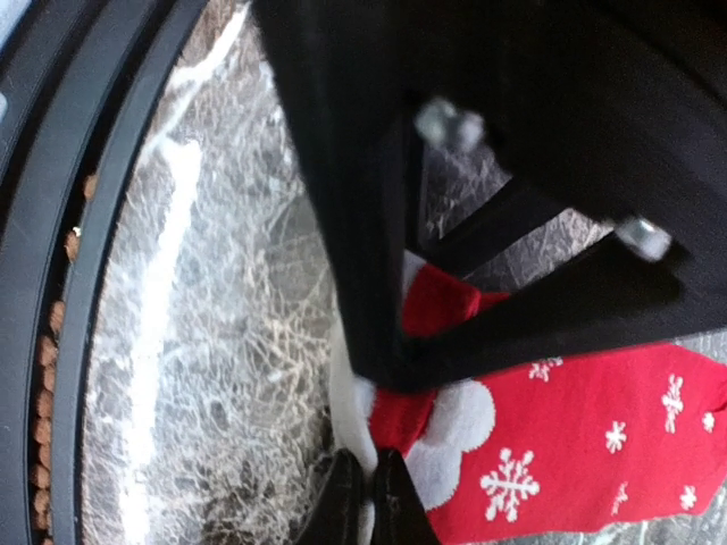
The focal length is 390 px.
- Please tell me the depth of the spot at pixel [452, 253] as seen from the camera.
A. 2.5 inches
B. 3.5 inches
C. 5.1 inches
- B
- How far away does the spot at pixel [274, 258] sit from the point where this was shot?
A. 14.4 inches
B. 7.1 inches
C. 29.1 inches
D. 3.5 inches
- D
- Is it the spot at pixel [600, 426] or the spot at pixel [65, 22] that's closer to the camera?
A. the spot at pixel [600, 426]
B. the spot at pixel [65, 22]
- B
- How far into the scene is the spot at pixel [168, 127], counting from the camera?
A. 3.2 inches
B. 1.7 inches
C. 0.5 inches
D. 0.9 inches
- A
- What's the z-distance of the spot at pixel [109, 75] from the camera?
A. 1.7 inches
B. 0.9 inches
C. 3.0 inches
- C
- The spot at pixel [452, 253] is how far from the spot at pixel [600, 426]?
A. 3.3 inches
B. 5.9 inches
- A
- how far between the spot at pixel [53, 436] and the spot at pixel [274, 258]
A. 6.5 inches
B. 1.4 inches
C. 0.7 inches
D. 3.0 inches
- D
